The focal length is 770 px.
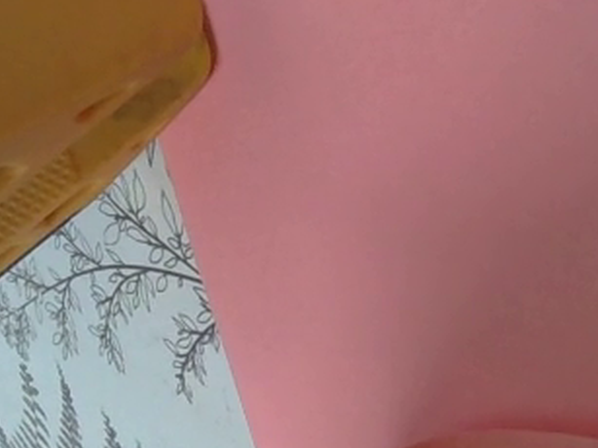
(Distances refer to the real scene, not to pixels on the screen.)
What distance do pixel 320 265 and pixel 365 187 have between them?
0.014 metres

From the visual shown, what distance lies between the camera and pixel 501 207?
2.69 inches

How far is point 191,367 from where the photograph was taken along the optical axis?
0.123 m

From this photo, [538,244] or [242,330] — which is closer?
[538,244]

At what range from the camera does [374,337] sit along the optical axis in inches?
3.42

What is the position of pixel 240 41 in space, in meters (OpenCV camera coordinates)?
(-0.006, -0.021, 0.089)

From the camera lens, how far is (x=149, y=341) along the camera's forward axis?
0.131m

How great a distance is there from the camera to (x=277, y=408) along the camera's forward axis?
0.107 m

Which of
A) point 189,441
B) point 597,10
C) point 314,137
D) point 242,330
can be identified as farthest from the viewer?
point 189,441

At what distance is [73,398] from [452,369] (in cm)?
11.2

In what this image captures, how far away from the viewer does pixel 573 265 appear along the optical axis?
0.064 meters

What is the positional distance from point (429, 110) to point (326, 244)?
23mm

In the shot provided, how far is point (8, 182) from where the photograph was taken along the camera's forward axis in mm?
69

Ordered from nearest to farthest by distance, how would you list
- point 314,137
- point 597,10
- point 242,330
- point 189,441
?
1. point 597,10
2. point 314,137
3. point 242,330
4. point 189,441

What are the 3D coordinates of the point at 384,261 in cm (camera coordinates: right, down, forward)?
(0.9, 0.4, 8.2)

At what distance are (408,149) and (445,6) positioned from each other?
0.047 feet

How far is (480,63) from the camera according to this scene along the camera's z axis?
6.6 cm

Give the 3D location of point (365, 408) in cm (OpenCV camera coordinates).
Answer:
(0.8, 2.2, 9.2)

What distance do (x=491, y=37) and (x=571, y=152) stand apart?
0.47 inches

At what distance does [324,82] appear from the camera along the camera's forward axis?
81 millimetres

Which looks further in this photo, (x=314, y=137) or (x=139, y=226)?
(x=139, y=226)

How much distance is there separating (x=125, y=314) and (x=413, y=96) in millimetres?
79

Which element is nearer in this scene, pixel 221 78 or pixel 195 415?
pixel 221 78
